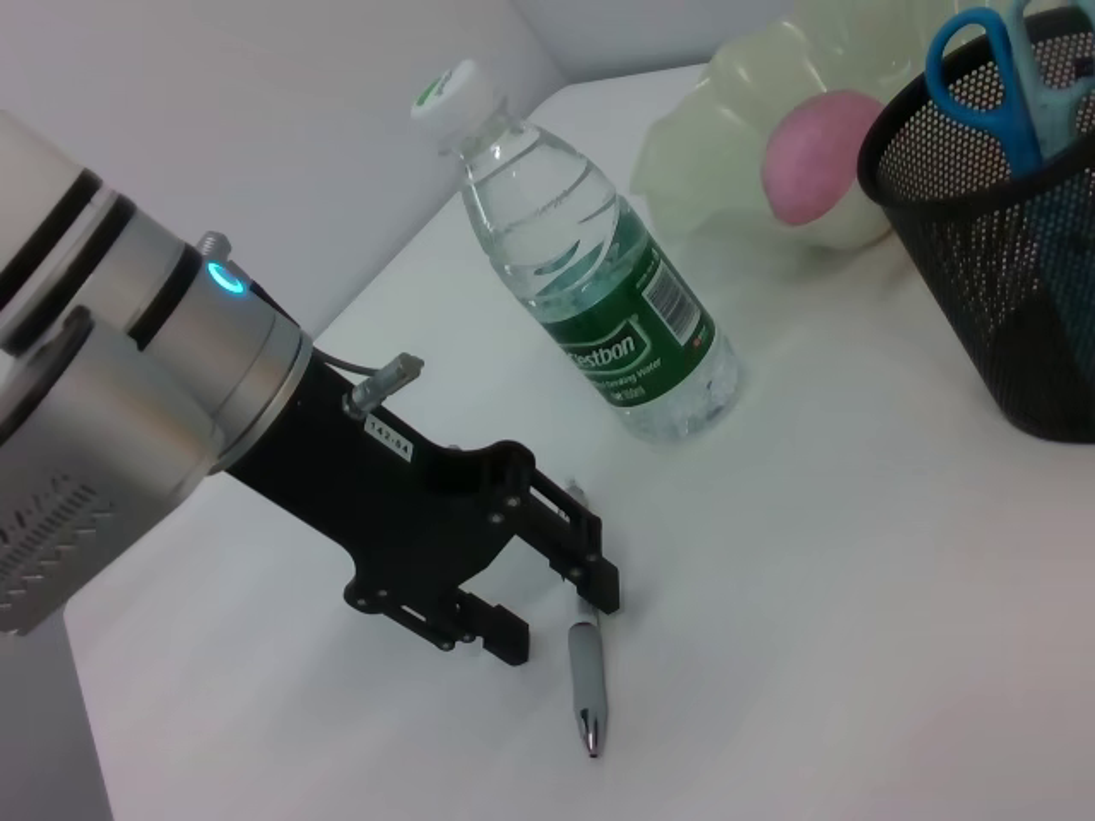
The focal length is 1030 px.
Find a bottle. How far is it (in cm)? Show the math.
Pixel: (565, 240)
Edges: (431, 84), (715, 420)
Apparent size = sqrt((715 - 431)^2 + (420 - 84)^2) = 440 px
Physical size: about 18.0 cm
Distance from the camera = focal length * physical size / apparent size = 1030 * 18.0 / 440 = 42.1 cm
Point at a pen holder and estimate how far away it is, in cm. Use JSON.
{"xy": [1001, 247], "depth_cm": 27.9}
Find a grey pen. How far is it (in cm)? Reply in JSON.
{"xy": [587, 649], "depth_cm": 39.5}
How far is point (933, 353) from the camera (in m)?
0.394
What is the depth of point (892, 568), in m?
0.336
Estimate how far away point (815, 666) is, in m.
0.328
